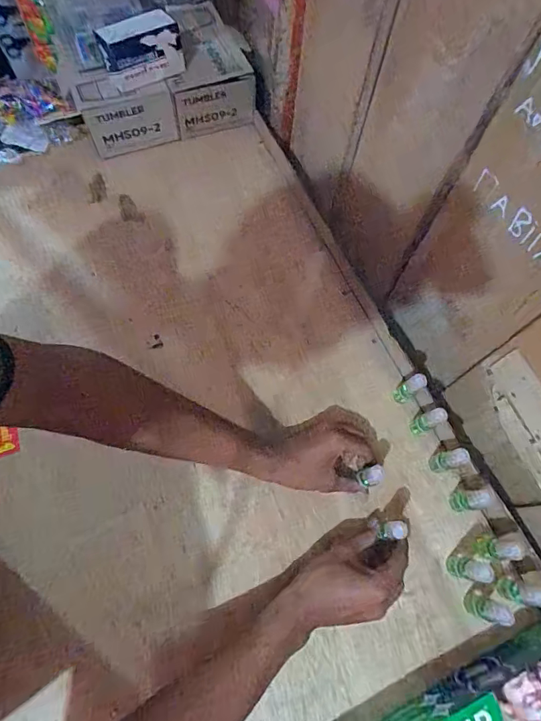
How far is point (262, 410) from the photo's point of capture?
23.62 inches

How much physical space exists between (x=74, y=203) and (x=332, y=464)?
0.572 m

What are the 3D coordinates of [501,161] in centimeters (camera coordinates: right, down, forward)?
(23.6, -20.6, 41.4)

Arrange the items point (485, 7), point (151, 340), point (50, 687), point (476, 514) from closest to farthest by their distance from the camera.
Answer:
point (485, 7)
point (50, 687)
point (476, 514)
point (151, 340)

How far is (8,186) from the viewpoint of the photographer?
2.280 ft

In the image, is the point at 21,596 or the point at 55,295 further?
the point at 55,295

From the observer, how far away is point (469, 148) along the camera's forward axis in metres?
0.455

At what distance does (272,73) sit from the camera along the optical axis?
0.715m

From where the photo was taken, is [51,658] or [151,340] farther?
[151,340]

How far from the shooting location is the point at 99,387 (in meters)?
0.398

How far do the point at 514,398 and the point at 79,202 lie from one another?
69.7 centimetres

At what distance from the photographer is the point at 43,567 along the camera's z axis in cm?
53.4

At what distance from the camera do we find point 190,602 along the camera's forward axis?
52.5cm

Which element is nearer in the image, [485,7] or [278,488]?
[485,7]

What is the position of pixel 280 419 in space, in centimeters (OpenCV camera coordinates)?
(1.5, 7.4, 59.6)

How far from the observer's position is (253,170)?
0.805 meters

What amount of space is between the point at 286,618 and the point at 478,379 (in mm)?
363

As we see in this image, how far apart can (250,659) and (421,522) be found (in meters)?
0.250

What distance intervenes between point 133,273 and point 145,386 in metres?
0.297

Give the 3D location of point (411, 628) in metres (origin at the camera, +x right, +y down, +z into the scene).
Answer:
(0.161, 0.296, 0.517)

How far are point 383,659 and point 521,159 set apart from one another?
0.545 m

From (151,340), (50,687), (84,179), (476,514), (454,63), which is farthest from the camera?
(84,179)

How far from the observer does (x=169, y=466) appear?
567mm
